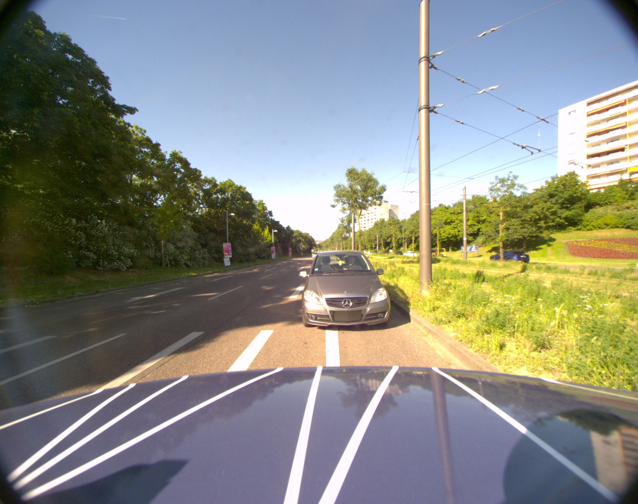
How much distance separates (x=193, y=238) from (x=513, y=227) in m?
43.0

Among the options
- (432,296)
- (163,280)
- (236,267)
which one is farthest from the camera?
(236,267)

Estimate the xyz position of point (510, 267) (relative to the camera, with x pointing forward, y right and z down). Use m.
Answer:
(15.52, 13.16, 0.90)

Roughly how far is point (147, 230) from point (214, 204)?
8460 mm

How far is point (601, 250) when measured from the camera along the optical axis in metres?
28.1

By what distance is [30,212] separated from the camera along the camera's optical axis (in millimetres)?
11959

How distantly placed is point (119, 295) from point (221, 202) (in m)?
18.3

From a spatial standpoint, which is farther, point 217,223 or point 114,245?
point 217,223

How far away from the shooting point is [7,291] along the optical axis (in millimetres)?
9295

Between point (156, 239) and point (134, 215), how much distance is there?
109 inches

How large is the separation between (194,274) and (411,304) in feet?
56.6

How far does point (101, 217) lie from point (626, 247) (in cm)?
5499

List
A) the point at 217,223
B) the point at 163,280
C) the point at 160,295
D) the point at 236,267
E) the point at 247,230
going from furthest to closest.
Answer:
1. the point at 217,223
2. the point at 247,230
3. the point at 236,267
4. the point at 163,280
5. the point at 160,295

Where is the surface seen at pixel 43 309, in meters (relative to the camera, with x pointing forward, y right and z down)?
(7.85, -9.68, 1.94)

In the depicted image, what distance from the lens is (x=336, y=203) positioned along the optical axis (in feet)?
67.8

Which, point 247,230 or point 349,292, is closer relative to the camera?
point 349,292

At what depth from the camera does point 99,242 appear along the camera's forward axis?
14232mm

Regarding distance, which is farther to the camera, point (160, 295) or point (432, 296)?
point (160, 295)

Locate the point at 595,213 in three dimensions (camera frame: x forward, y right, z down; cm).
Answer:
(3403, 4180, -628)

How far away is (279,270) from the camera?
70.3 feet

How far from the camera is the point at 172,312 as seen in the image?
687 centimetres

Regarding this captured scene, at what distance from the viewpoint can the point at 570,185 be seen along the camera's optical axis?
34.2 m

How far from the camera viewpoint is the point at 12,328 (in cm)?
576
